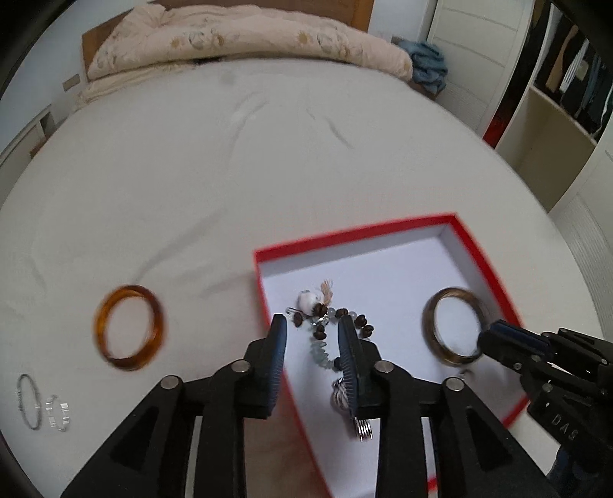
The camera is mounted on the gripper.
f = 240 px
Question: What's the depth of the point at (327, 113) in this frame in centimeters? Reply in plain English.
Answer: Depth: 39.5 centimetres.

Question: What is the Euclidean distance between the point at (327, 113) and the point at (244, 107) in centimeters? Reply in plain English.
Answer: Somewhere around 16.5 centimetres.

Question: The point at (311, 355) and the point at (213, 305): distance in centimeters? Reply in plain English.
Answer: Straight line: 8.5 centimetres.

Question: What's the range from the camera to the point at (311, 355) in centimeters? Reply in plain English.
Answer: 16.1 centimetres or so.

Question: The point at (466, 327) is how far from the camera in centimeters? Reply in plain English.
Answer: The depth is 18.0 centimetres.

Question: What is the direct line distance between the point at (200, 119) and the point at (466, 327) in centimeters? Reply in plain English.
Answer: My estimate is 50.4 centimetres.

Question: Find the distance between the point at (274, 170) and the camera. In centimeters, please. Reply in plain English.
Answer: Roughly 27.1 centimetres from the viewpoint.

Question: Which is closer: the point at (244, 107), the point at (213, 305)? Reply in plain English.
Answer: The point at (213, 305), it seems.

